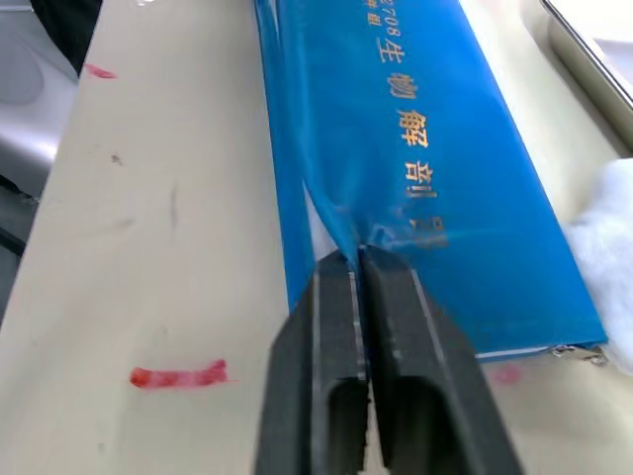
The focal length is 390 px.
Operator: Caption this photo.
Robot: A dark gripper pinches the blue cover of a booklet printed with gold Chinese characters on a beige table.
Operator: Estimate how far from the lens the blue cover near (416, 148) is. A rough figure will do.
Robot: 0.12m.
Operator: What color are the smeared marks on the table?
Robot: Red
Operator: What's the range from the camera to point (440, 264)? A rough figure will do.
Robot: 0.10m.
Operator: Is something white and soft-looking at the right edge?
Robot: Yes, a white cloth-like item
